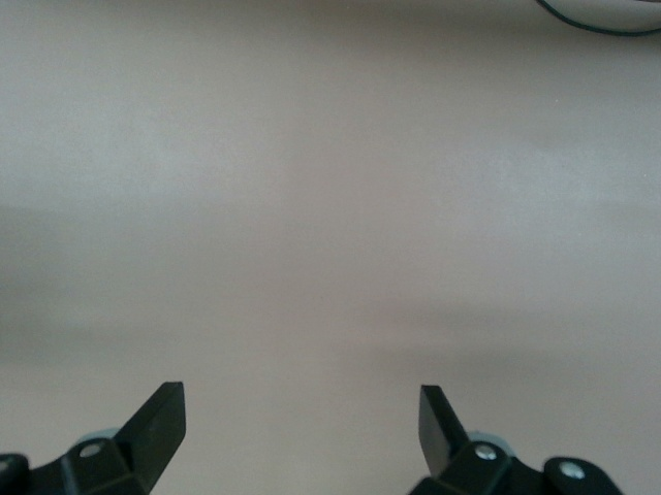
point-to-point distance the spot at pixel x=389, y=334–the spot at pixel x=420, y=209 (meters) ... 0.18
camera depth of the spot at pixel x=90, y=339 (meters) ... 0.55
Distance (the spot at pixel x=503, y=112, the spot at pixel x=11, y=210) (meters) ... 0.68
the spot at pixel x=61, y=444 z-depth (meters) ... 0.56
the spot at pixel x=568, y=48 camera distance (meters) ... 0.55
